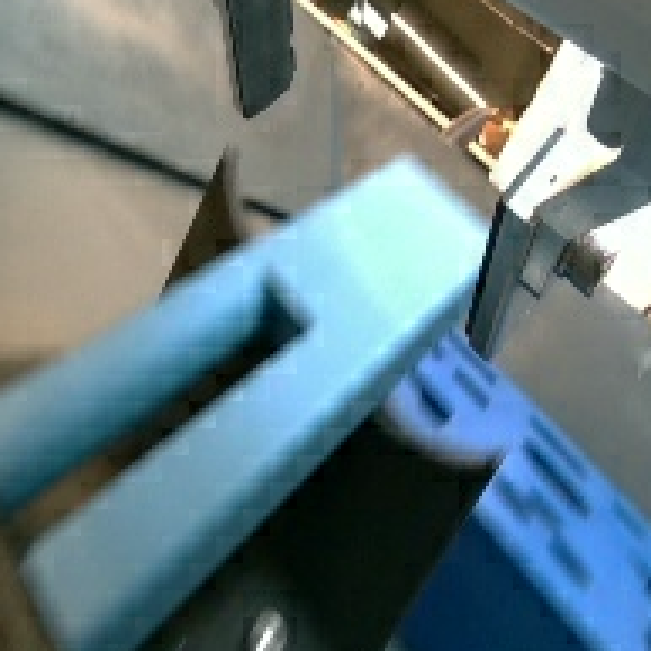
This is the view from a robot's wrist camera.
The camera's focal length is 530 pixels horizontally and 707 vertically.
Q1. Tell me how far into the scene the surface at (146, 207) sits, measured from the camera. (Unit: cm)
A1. 32.6 cm, roughly.

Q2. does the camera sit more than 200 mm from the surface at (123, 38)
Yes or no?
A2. Yes.

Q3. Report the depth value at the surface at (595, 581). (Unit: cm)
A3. The depth is 20.5 cm.

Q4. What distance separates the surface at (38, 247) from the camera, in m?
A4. Its depth is about 0.224 m.

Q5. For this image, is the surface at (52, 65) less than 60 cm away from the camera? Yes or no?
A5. Yes.

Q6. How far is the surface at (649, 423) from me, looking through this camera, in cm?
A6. The depth is 49.1 cm.

